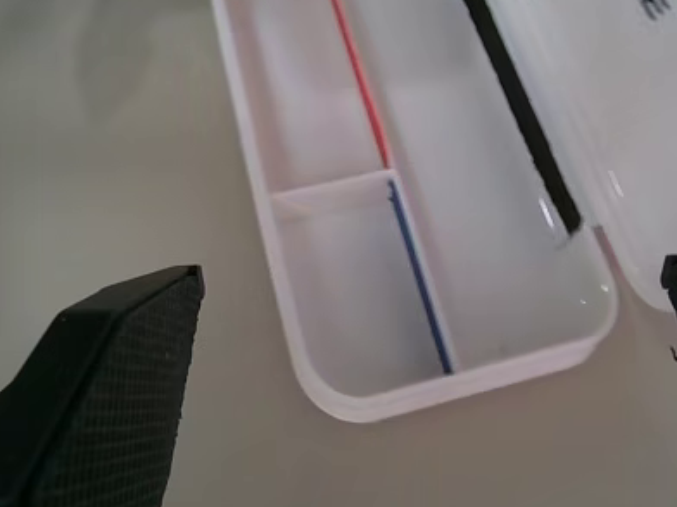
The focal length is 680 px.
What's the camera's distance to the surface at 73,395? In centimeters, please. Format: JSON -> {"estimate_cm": 6.5}
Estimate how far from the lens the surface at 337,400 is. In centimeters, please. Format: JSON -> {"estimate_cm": 15.8}
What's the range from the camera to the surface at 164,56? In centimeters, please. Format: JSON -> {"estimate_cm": 21.4}
